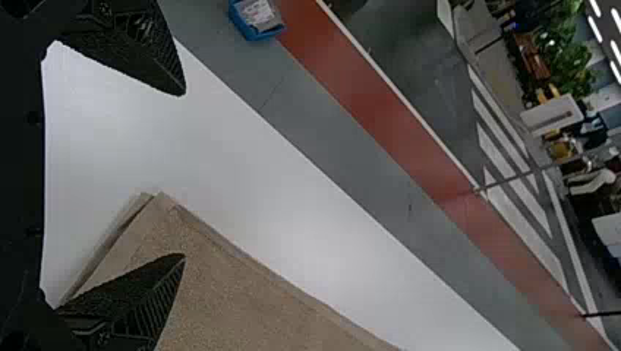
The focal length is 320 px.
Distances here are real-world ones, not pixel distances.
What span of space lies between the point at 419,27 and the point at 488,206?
268.3 centimetres

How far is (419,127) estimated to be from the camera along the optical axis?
2945 mm

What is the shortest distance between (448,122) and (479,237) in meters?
1.39

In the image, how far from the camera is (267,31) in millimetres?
1783

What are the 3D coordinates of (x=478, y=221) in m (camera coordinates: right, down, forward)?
(1.615, 0.458, 3.042)

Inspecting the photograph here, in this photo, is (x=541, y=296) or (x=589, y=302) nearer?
(x=541, y=296)

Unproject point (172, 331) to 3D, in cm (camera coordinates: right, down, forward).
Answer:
(-10.8, 12.3, 24.5)

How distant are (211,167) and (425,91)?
140.99 inches

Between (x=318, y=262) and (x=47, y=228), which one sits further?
(x=318, y=262)

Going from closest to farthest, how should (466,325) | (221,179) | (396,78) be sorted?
(221,179) → (466,325) → (396,78)

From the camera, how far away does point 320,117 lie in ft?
6.25

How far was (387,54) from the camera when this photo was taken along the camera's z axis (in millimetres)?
3139

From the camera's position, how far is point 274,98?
168.3 cm

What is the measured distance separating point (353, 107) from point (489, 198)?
7.540 feet

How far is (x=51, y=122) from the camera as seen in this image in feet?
0.81

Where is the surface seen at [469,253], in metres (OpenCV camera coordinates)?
(1.314, 0.660, 2.612)

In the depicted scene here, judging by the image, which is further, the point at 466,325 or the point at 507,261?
the point at 507,261

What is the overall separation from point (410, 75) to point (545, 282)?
300.3 cm

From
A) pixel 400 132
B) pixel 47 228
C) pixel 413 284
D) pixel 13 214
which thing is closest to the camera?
pixel 13 214

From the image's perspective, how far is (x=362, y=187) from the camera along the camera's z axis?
1908 mm

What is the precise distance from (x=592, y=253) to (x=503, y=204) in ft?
15.31

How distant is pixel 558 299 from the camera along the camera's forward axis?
12.795 feet

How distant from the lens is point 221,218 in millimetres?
314
